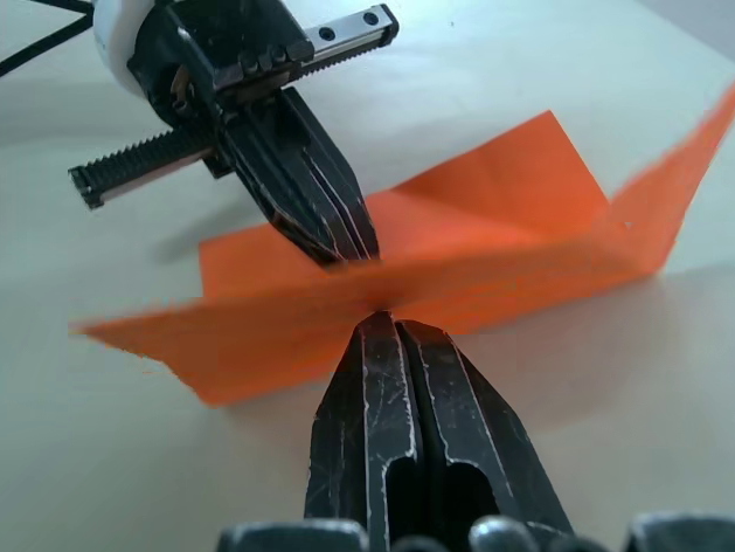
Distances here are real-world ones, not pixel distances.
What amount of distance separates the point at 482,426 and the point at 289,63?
4.96 inches

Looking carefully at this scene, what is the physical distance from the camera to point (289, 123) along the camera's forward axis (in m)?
0.153

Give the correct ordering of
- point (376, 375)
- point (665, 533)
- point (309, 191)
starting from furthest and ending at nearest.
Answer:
point (309, 191) > point (376, 375) > point (665, 533)

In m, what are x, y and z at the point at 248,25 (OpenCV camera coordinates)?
(-0.037, -0.078, 0.141)

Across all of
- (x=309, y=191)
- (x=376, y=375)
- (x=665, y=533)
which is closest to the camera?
(x=665, y=533)

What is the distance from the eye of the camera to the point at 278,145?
14.8 centimetres

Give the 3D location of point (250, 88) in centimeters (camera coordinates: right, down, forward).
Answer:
(-3.7, -5.9, 14.4)

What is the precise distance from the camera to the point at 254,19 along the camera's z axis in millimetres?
141

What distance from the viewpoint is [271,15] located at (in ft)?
0.469

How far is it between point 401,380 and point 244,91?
0.114 m

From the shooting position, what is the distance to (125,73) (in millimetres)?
163

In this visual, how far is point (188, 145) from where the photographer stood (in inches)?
6.23

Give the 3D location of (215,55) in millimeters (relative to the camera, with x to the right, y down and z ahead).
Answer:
(-46, -67, 137)

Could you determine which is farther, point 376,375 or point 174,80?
point 174,80

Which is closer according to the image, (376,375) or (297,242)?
(376,375)

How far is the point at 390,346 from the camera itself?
7.7 cm

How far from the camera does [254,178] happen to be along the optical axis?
14.7cm

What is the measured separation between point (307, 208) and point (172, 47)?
0.066 m

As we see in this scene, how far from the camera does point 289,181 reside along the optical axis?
146 millimetres

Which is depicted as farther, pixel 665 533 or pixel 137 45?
pixel 137 45

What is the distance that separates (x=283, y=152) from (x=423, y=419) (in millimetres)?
109

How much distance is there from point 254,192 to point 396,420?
10.9cm

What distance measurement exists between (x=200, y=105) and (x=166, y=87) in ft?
0.041
